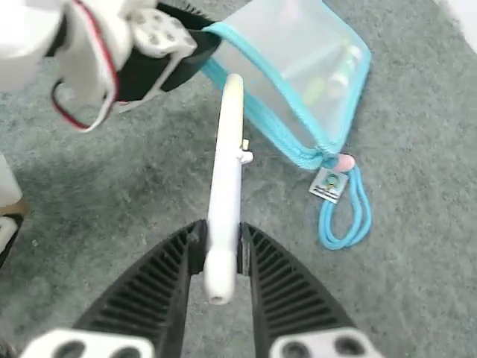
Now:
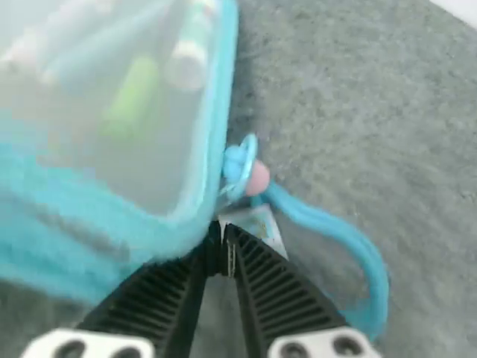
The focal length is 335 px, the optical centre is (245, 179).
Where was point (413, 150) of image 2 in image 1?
[435, 166]
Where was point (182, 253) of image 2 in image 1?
[311, 168]
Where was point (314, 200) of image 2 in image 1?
[368, 172]
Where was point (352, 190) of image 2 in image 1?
[390, 174]
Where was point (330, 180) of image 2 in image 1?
[380, 165]
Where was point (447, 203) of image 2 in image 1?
[440, 201]
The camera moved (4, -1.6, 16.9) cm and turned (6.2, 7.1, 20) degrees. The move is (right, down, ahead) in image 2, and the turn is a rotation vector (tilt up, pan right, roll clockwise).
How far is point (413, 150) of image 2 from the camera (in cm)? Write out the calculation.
Match in image 1: (435, 166)
Lens distortion: small
With the camera's turn undone = (435, 166) rotated by (-6.2, -7.1, -20) degrees = (374, 148)
Parallax in x = 374 - 413 = -39 px
Pixels from centre = 374 - 245 = 129 px
Depth = (focal length * move right - pixels from centre * move ahead) / parallax = (335 * 4 - 129 * 16.9) / (-39) = (1340 - 2180.1) / (-39) = -840.1 / (-39) = 21.5 cm
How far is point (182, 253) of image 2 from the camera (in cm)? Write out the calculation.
Match in image 1: (311, 168)
Lens distortion: small
With the camera's turn undone = (311, 168) rotated by (-6.2, -7.1, -20) degrees = (268, 189)
Parallax in x = 268 - 182 = 86 px
Pixels from centre = 268 - 245 = 23 px
Depth = (focal length * move right - pixels from centre * move ahead) / parallax = (335 * 4 - 23 * 16.9) / 86 = (1340 - 388.7) / 86 = 951.3 / 86 = 11.1 cm
